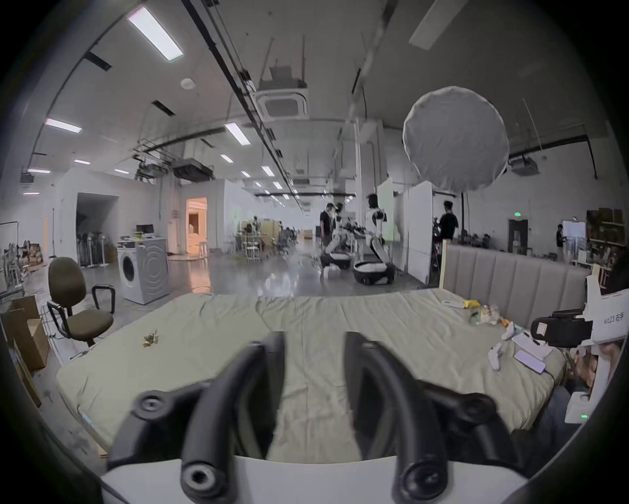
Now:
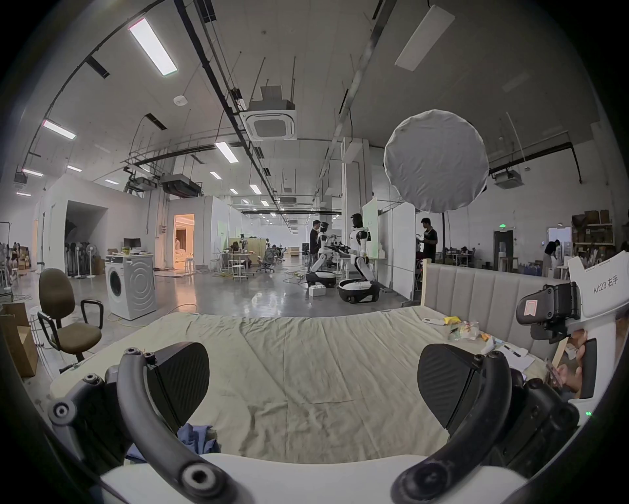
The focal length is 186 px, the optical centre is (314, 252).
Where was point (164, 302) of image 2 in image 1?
[178, 285]
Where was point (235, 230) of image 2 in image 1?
[248, 213]
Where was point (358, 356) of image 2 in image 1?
[380, 336]
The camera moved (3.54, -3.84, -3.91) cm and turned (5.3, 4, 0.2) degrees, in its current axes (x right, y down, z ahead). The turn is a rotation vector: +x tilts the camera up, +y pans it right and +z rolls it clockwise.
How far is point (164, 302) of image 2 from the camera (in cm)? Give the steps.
In image 1: (178, 285)
Lens distortion: too large to triangulate
Estimated depth ~ 263.8 cm
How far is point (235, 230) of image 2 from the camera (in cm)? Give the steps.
In image 1: (248, 213)
Lens distortion: small
Without the rotation = (248, 213) rotated by (-5.3, -4, -0.2) degrees = (234, 230)
Disparity in x = 234 - 235 = -1 px, too small to triangulate
Estimated depth ~ 730.5 cm
